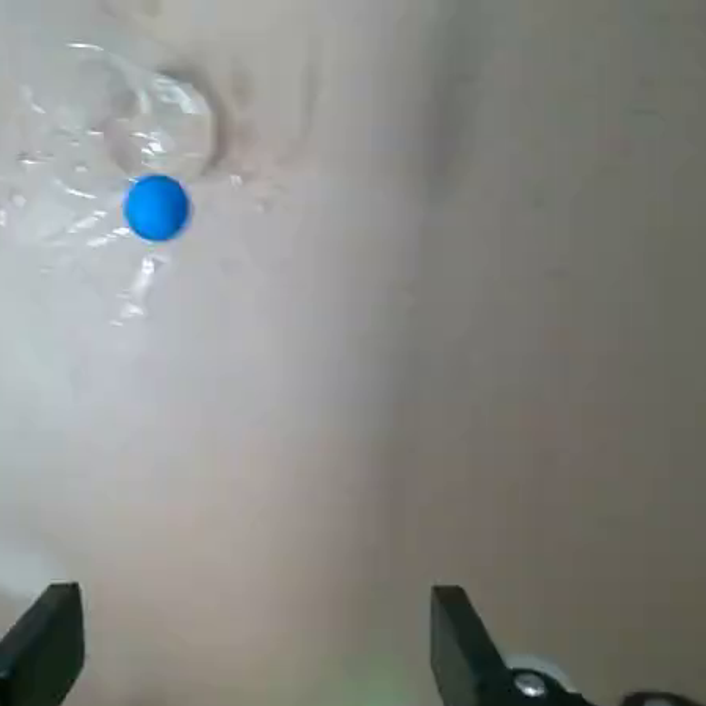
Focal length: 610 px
To line the tool tip up with the blue bulb seen at (159, 209), do you move up or down in the image?
[a] down [b] up

[b]

How far forward is the blue bulb seen at (159, 209), measured from the fingertips along where the gripper points?
[a] 42.0cm [b] 20.7cm [c] 10.3cm [d] 84.9cm

[b]

Estimate the left/right move needed to align the gripper with the blue bulb seen at (159, 209).
[a] right: 6.9cm [b] left: 6.9cm

[b]

